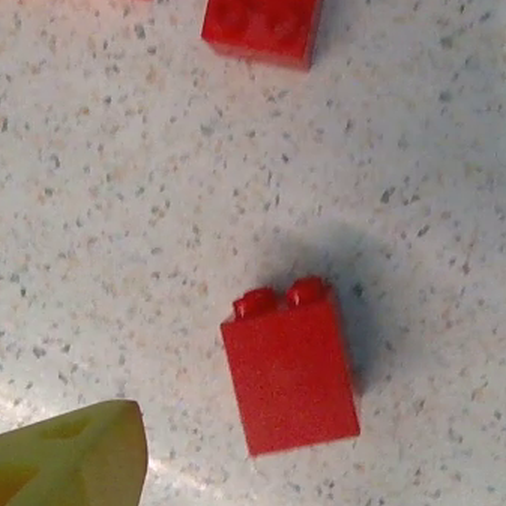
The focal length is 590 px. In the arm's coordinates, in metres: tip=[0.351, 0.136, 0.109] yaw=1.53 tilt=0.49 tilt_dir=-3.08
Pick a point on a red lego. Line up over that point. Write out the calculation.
Red lego: pixel (284, 347)
Going straight down, the gripper lands at: (340, 345)
Error right in the image ≈ -0.015 m
Error up in the image ≈ -0.001 m
Image right, in the arm's axes = (cos(yaw), sin(yaw)) = (cos(1.53), sin(1.53)) = (0.041, 0.999)
Image up, in the arm's axes = (-sin(yaw), cos(yaw)) = (-0.999, 0.041)
Move = error right × image right + error up × image up = -0.015 × (0.041, 0.999) + (-0.001) × (-0.999, 0.041) = (0.000, -0.015) m
Target = tip + move = (0.351, 0.136) + (0.000, -0.015) = (0.351, 0.121) m
Length of the move = √(0.000² + (-0.015)²) = 0.015 m
Lined up already (within 0.02 m)? 0.015 < 0.02, so yes
